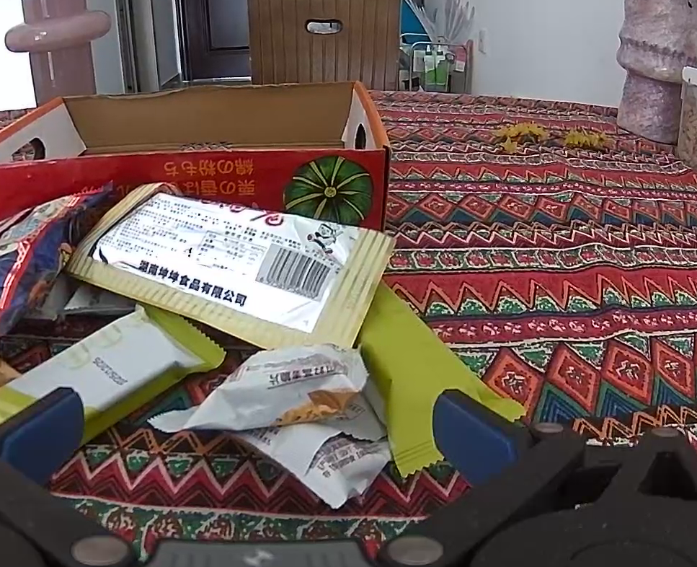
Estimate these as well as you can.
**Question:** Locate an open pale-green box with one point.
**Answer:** no open pale-green box in view

